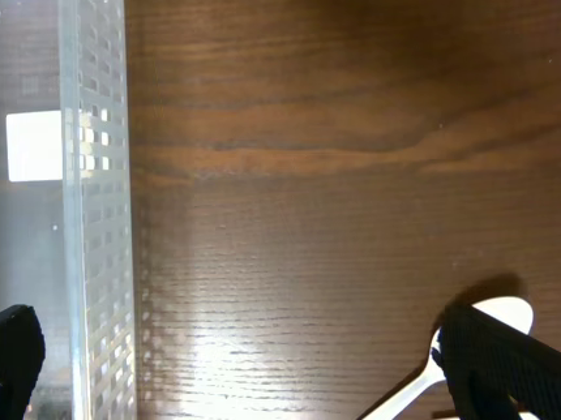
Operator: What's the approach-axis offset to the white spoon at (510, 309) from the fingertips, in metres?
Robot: about 0.113 metres
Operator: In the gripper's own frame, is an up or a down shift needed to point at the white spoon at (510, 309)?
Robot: down
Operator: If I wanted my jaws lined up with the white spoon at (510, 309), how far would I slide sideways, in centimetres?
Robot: 15.5 centimetres to the right
